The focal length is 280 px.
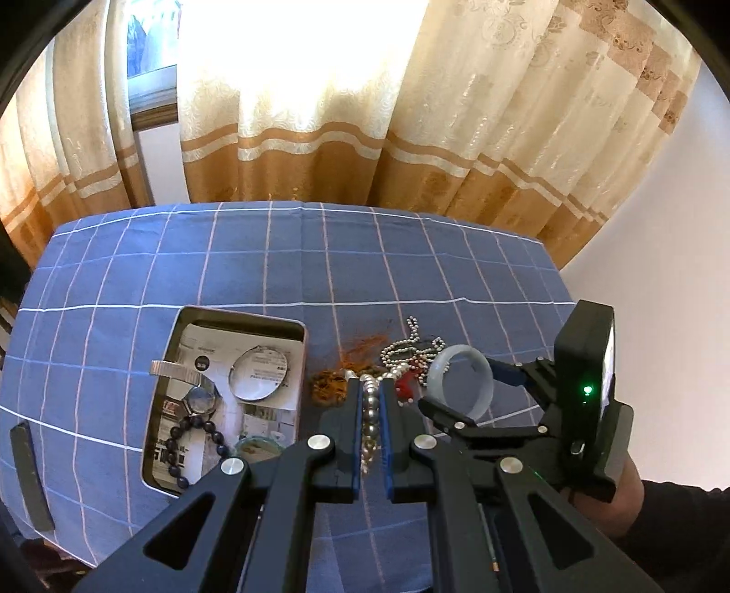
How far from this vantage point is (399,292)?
0.40 meters

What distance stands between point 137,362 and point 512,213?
4.159 feet

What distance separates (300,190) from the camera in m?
0.75

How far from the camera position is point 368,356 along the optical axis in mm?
338

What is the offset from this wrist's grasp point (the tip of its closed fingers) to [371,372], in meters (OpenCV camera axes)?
(0.004, 0.034, 0.194)

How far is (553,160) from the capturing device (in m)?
0.80

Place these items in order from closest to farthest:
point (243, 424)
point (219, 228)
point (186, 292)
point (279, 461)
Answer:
point (279, 461), point (243, 424), point (186, 292), point (219, 228)

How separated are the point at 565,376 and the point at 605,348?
0.03 meters

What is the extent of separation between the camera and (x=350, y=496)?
65 millimetres

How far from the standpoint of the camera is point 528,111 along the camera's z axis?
607 millimetres

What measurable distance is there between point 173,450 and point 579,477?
350 mm

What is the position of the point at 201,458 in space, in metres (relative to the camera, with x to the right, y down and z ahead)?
(-0.173, 0.151, 0.226)

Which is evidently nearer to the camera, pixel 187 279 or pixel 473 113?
pixel 187 279

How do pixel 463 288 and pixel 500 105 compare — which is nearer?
pixel 463 288

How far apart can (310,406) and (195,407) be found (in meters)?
0.13

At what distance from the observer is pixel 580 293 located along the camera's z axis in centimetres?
140.1

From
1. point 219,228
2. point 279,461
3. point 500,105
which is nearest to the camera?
point 279,461

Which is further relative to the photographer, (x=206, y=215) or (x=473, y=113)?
(x=473, y=113)

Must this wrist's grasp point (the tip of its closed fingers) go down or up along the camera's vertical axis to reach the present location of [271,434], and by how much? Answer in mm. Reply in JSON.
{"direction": "down", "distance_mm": 92}

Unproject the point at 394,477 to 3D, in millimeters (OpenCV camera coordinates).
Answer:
(7, 45, 68)

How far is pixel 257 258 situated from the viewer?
1.219ft

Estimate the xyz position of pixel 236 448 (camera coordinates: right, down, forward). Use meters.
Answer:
(-0.133, 0.135, 0.238)

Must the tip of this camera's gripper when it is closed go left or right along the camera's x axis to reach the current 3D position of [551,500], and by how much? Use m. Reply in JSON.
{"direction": "right", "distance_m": 0.045}

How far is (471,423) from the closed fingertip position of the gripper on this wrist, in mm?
103

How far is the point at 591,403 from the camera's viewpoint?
10.5cm

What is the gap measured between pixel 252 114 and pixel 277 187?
25.4 cm

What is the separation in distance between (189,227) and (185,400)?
27.5 centimetres
